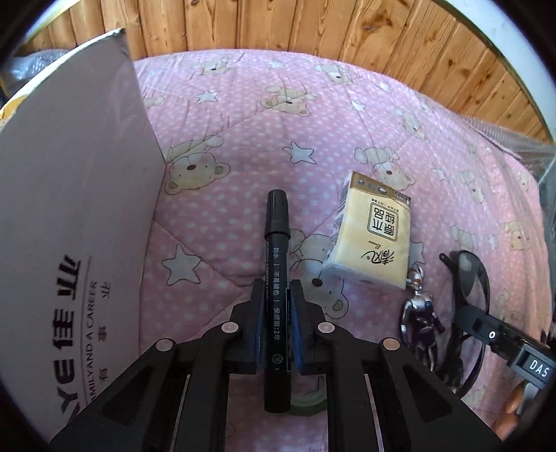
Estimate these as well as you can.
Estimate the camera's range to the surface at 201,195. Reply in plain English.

Along the camera's viewing axis, the surface at 201,195 is 5.9in out.

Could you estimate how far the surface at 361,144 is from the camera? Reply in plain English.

The distance from the camera to the surface at 361,144 is 7.6in.

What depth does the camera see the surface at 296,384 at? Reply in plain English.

The surface at 296,384 appears at a camera distance of 4.2in.

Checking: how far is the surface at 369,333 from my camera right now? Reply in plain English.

The surface at 369,333 lies at roughly 4.9in from the camera.

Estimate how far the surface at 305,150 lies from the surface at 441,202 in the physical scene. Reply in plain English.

The real-world distance between the surface at 441,202 and the surface at 305,150 is approximately 6.3in.

